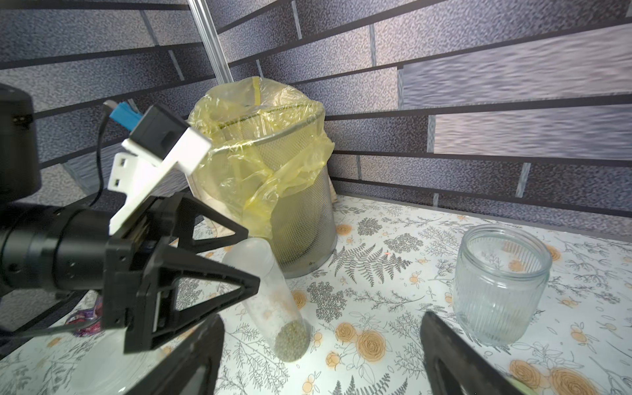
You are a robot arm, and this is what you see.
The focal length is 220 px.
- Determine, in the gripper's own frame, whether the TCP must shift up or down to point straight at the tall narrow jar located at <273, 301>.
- down
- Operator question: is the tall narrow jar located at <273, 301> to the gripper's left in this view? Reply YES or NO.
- YES
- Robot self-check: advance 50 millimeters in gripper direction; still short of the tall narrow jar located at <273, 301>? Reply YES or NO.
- YES
